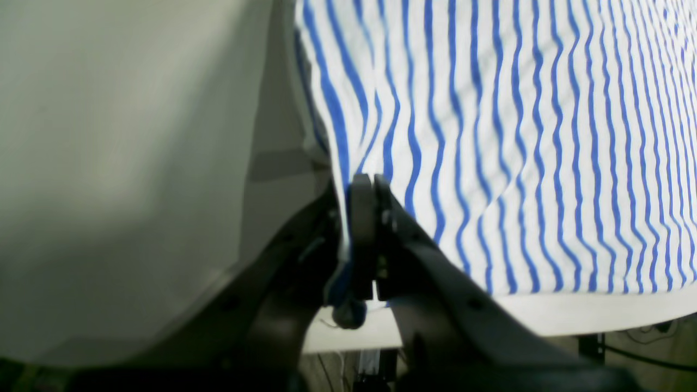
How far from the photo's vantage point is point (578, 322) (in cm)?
21.2

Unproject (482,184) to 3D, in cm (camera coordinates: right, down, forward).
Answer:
(8.3, -0.9, 19.1)

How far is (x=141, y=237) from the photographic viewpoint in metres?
0.131

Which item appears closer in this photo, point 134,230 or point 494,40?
point 134,230

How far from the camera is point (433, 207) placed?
182 millimetres

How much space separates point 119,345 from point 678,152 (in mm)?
398

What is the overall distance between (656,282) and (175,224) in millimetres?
334

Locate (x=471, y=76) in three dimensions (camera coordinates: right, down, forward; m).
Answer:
(0.074, -0.078, 0.188)

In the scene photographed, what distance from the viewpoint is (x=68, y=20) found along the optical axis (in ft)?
0.403

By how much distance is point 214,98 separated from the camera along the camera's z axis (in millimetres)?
142

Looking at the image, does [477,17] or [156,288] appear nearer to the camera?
[156,288]

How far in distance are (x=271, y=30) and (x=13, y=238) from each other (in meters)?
0.146

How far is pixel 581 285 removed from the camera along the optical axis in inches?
8.21

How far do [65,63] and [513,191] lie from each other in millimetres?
245

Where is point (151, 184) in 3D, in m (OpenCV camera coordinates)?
(-0.091, -0.006, 0.131)

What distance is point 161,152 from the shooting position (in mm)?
133

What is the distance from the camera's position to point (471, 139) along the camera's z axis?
18.8 centimetres

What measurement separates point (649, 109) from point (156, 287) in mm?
357

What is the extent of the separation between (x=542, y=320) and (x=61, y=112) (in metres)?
0.292

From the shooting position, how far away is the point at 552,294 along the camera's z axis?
205 mm
